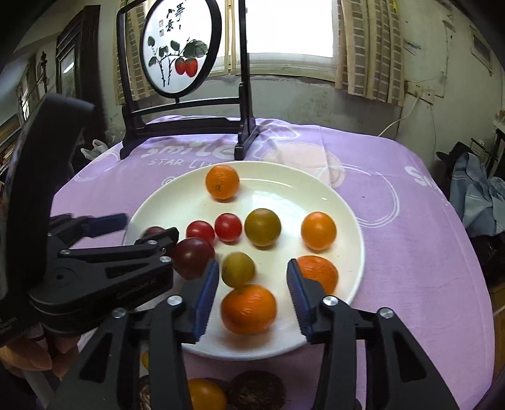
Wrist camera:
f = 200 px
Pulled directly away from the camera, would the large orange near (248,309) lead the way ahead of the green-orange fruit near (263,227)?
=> no
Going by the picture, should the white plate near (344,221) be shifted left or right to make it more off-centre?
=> right
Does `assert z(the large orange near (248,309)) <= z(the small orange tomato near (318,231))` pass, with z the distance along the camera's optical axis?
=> yes
